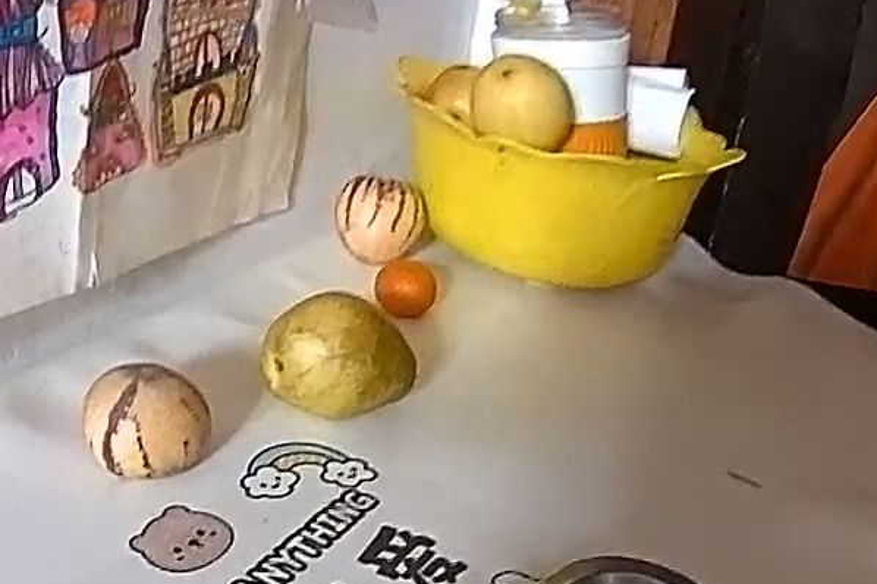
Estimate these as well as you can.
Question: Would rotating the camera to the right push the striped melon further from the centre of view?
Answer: yes

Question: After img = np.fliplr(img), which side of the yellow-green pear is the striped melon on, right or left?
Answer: right

